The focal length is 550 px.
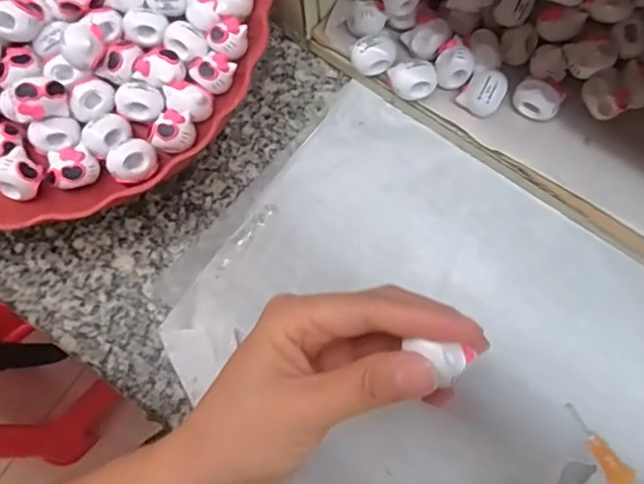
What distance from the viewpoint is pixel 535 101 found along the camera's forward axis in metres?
0.29

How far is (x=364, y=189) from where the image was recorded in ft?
1.02

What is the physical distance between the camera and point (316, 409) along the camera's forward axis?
201mm

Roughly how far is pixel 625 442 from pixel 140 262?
0.27 meters

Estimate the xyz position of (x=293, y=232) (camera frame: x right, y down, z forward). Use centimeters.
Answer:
(-1.6, -0.6, 30.8)

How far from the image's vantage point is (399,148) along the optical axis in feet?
1.04

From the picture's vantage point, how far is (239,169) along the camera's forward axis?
0.32m

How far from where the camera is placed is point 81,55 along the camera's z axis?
0.31 metres

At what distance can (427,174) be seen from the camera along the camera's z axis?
1.029 ft

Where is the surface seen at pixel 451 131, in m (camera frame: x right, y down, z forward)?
(0.074, -0.063, 0.307)

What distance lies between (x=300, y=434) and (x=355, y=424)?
90mm

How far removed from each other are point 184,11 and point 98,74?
6.3 cm

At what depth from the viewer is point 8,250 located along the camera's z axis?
321 millimetres

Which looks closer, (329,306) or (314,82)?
(329,306)

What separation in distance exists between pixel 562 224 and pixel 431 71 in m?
0.11

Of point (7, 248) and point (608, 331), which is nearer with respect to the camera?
point (608, 331)

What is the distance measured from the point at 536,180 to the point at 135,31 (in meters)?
0.25

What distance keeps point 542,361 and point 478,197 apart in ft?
0.31

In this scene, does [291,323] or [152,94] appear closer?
[291,323]

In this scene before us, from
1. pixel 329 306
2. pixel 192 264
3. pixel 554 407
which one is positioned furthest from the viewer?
pixel 192 264

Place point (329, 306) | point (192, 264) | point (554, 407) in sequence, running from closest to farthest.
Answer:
point (329, 306) → point (554, 407) → point (192, 264)

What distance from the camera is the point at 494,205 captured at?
30.5 cm

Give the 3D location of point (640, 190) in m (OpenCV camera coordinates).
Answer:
(0.175, -0.028, 0.288)
